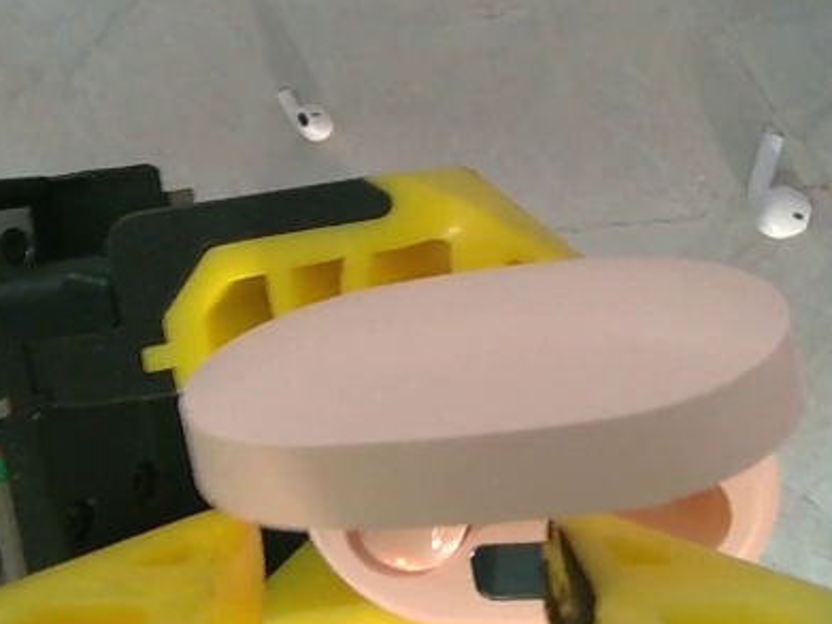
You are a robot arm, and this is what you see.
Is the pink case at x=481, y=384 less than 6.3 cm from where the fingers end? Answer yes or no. yes
